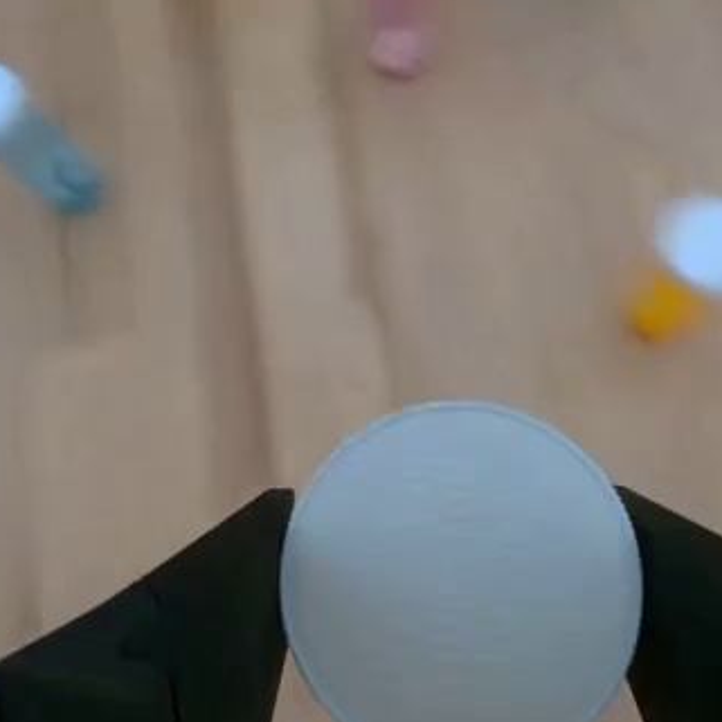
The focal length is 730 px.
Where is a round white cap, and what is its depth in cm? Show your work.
Pixel: (464, 565)
Edges: (282, 589), (642, 589)
Apparent size = 642 - 282 = 360 px
True size ≈ 4.3 cm
Depth = focal length × true size / apparent size = 730 × 4.3 / 360 = 8.7 cm
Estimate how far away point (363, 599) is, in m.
0.088
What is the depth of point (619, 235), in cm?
26.0
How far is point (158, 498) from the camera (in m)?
0.259
